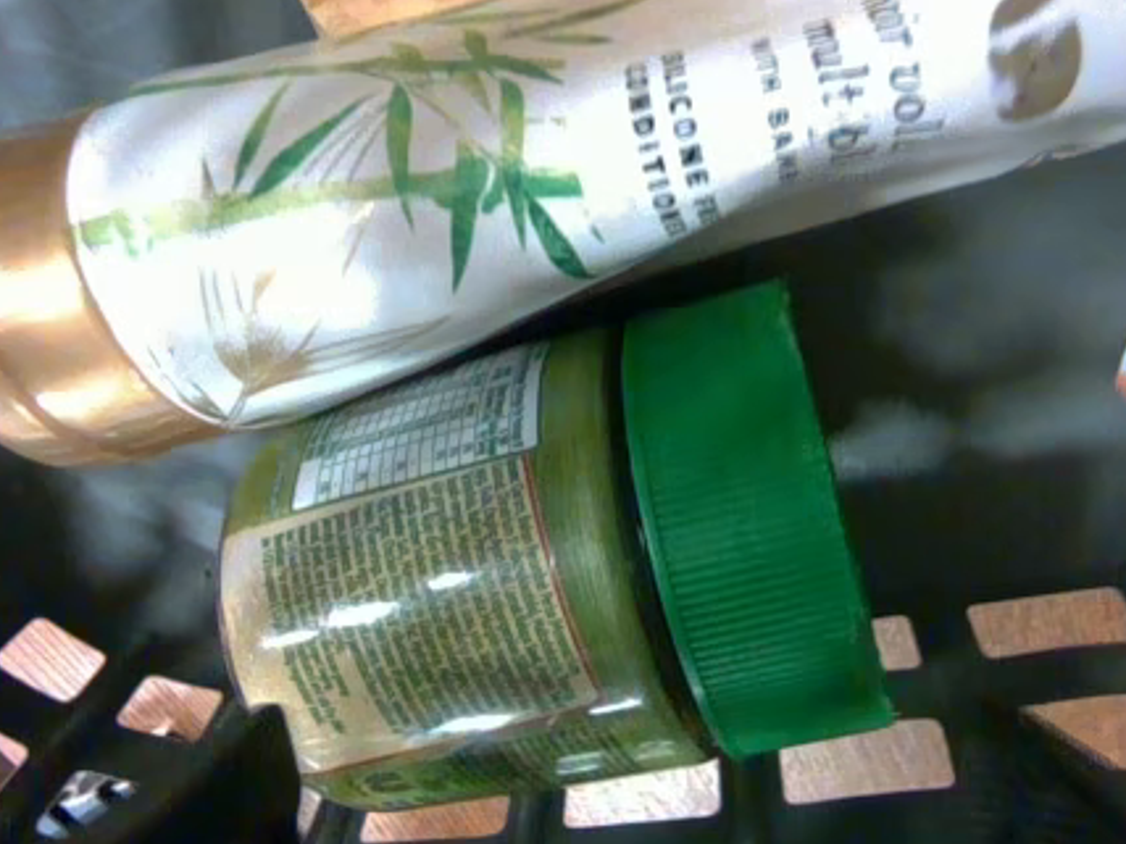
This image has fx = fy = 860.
If my eyes are on the jar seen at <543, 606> and I'm where the camera is, should I glance right or left to spot the ribbed green cap seen at <758, 587>?
A: left
B: right
B
Reading the image from right to left, which do you come to first, the ribbed green cap seen at <758, 587> or the jar?
A: the ribbed green cap
B: the jar
A
